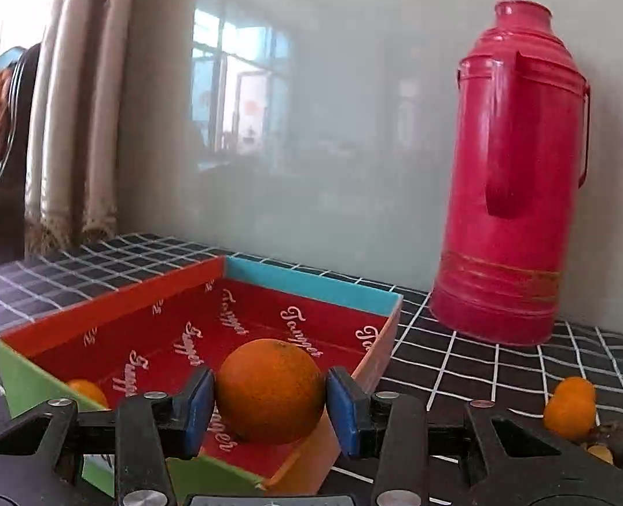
Looking at this photo, is the red-lined cardboard box at pixel (134,318) farther from the camera than the round orange at pixel (270,392)?
[a] Yes [b] No
a
Looking at this photo, is pixel (567,40) farther from the camera than pixel (55,184)?
[a] No [b] Yes
a
Looking at this photo, is pixel (250,489) farther from the camera than pixel (348,222)?
[a] No [b] Yes
a
